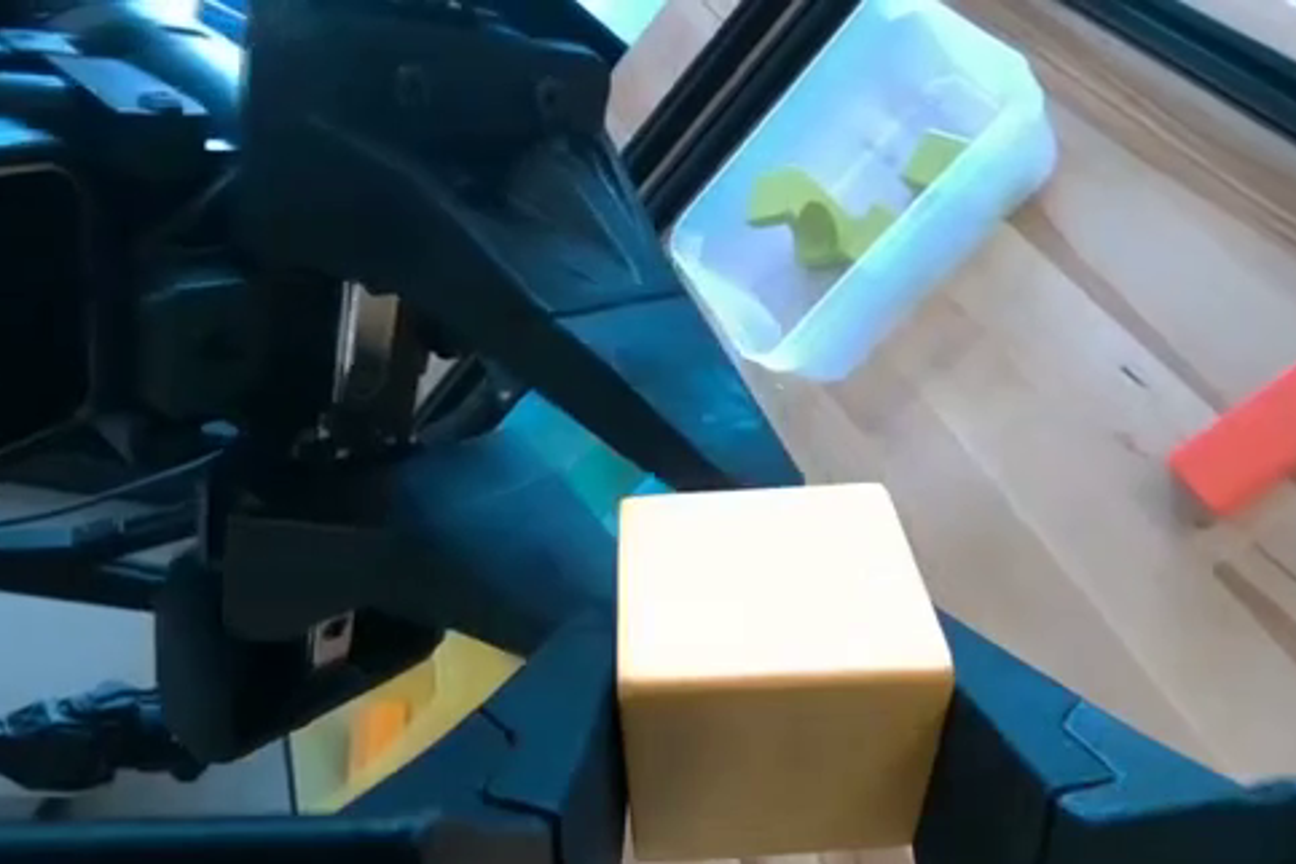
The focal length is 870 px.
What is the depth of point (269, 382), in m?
0.142
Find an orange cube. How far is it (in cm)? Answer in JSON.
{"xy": [782, 661], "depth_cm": 8.1}
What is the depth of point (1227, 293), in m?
0.368
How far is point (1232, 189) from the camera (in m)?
0.377
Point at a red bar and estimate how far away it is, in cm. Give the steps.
Position in the image: (1270, 436)
Edge pixels: (1236, 403), (1284, 478)
Span in the image = √((1284 - 1236)² + (478 - 403)²) = 89 px
Physical span ≈ 3.4 cm
Depth = focal length × physical span / span in the image = 870 × 3.4 / 89 = 33.2 cm
